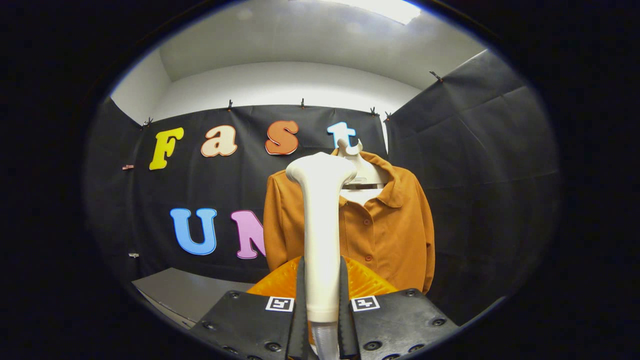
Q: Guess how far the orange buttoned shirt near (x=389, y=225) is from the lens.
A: approx. 35.8 centimetres
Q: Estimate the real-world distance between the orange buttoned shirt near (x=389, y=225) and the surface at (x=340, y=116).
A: approx. 103.6 centimetres
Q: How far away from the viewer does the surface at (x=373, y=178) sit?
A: approx. 39.8 centimetres
